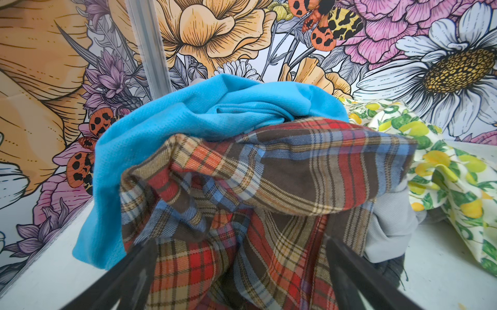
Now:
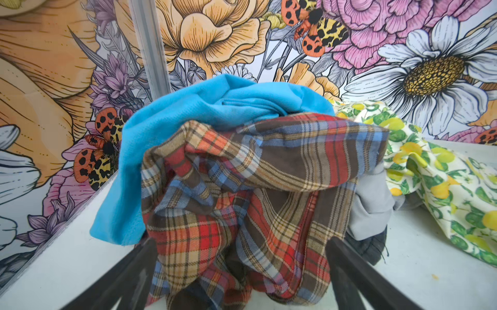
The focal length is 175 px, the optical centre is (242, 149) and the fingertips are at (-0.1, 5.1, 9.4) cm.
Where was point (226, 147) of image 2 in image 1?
[219, 167]
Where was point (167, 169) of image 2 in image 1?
[152, 189]
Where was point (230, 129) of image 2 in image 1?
[228, 139]
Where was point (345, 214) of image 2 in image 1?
[360, 238]
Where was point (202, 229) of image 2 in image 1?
[193, 259]
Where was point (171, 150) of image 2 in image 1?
[152, 173]
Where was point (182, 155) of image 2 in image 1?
[166, 178]
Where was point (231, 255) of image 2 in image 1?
[228, 283]
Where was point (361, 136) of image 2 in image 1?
[382, 149]
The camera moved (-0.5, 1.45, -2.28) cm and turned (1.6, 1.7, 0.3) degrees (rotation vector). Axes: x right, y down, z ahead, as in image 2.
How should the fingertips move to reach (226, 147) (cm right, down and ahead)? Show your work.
Match in image 1: (219, 167)
Lens distortion: small
Corrected for the turn = (219, 167) rotated by (-1.6, -1.7, -0.3) degrees = (214, 172)
Disparity in y = 172 - 147 = 25 px
Pixels from centre = 172 - 149 = 23 px
Depth = (focal length · move down - pixels from centre · move ahead) / disparity = (175 · 1.45 - 23 · (-2.28)) / 25 = (253.75 - (-52.44)) / 25 = 306.19 / 25 = 12.2 cm
Right of the camera = (x - centre x) · depth / focal length = (226 - 242) · 12.2 / 175 = -1.1 cm
Down from the camera = (y - centre y) · depth / focal length = (147 - 149) · 12.2 / 175 = -0.1 cm
From the fingertips = (right, down, depth) - fingertips = (-1.1, -0.1, 12.2) - (-0.1, 5.1, 9.4) = (-1.0, -5.2, 2.8) cm
Between the fingers? no
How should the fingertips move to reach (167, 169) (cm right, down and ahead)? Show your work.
Match in image 1: (152, 189)
Lens distortion: small
Corrected for the turn = (152, 189) rotated by (-1.6, -1.7, -0.3) degrees = (145, 195)
Disparity in y = 195 - 169 = 26 px
Pixels from centre = 195 - 149 = 46 px
Depth = (focal length · move down - pixels from centre · move ahead) / disparity = (175 · 1.45 - 46 · (-2.28)) / 26 = (253.75 - (-104.88)) / 26 = 358.63 / 26 = 13.8 cm
Right of the camera = (x - centre x) · depth / focal length = (167 - 242) · 13.8 / 175 = -5.9 cm
Down from the camera = (y - centre y) · depth / focal length = (169 - 149) · 13.8 / 175 = 1.6 cm
From the fingertips = (right, down, depth) - fingertips = (-5.9, 1.6, 13.8) - (-0.1, 5.1, 9.4) = (-5.8, -3.5, 4.4) cm
Between the fingers? no
